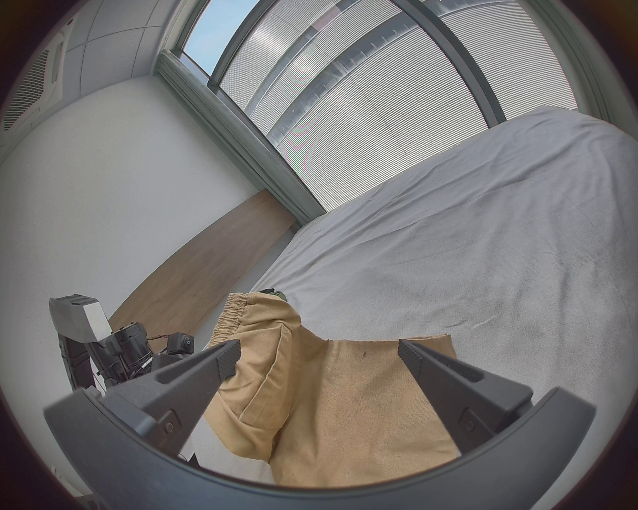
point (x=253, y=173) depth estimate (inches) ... 51.8
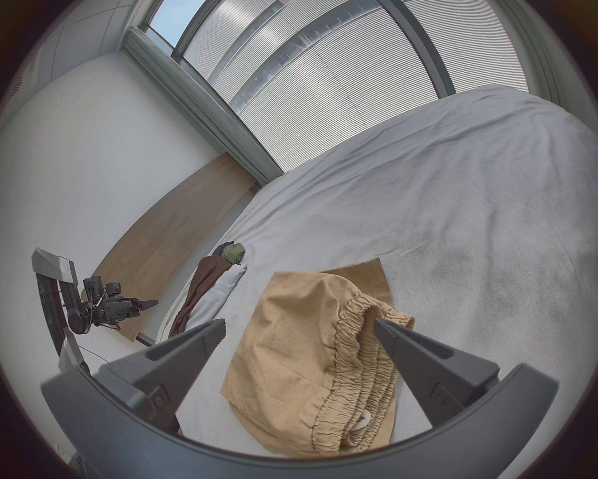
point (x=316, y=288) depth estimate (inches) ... 8.0
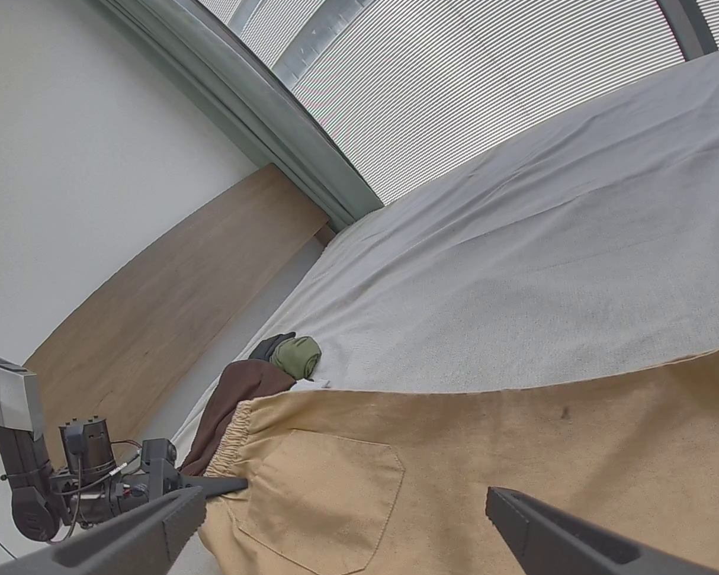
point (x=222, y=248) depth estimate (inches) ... 43.0
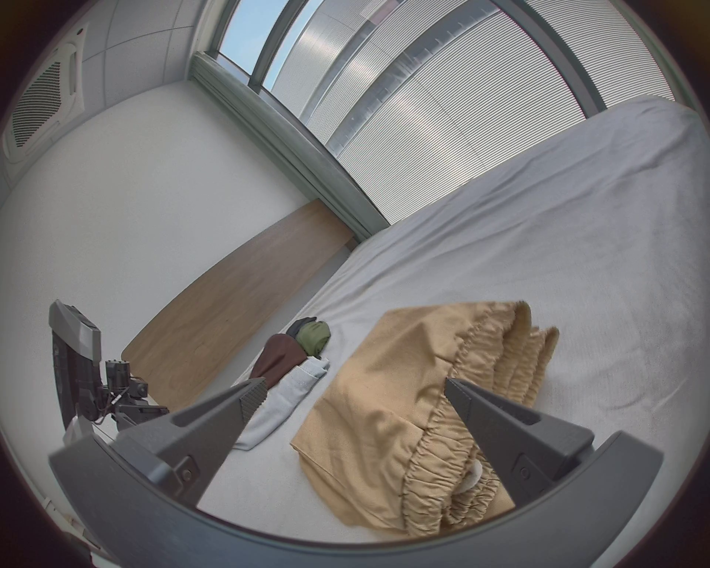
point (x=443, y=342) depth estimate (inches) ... 5.5
